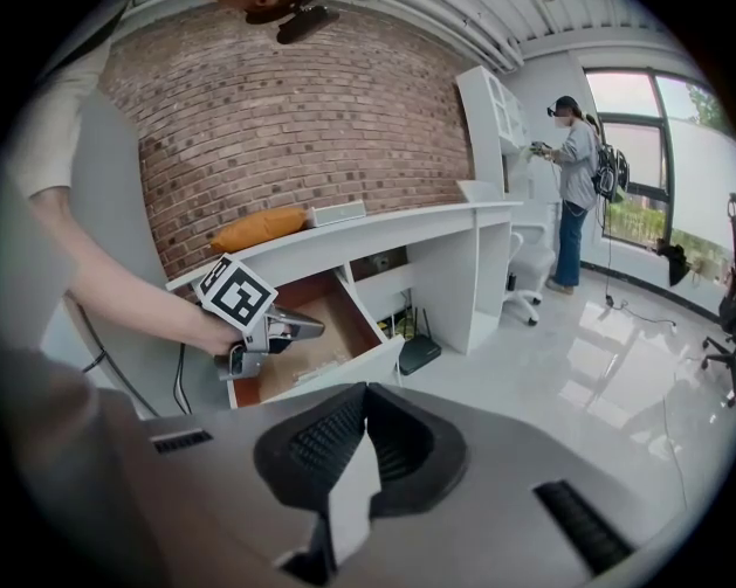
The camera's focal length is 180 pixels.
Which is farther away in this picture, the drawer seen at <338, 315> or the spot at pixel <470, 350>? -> the spot at pixel <470, 350>
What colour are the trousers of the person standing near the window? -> Blue
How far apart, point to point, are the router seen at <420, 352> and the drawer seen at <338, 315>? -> 61.5 cm
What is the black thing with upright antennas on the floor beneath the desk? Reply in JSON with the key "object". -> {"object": "router"}
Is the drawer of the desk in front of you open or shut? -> Open
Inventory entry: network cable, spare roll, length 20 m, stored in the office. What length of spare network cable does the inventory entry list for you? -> The entry lists 20 m of spare network cable.
